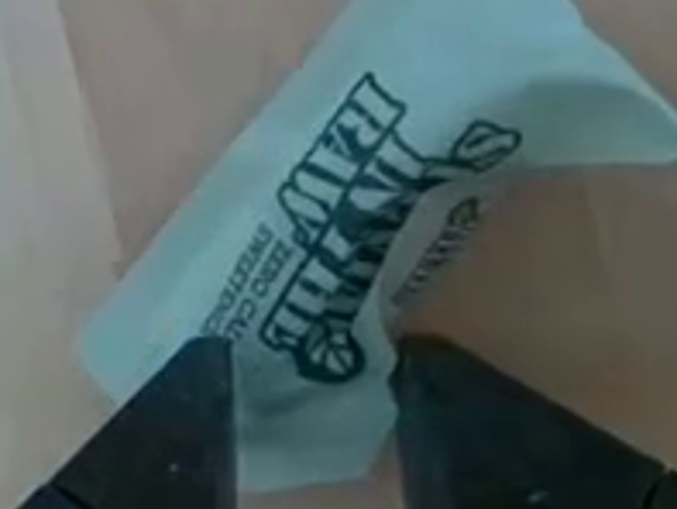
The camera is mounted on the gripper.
Where along the depth axis is the point at (x=121, y=359), counting from the camera?
~11.3 centimetres
How far away from the viewer does the point at (x=668, y=77) sit?
~10.3 centimetres
Can you estimate how far the point at (x=383, y=328) is from the point at (x=121, y=359)?
~2.7 centimetres
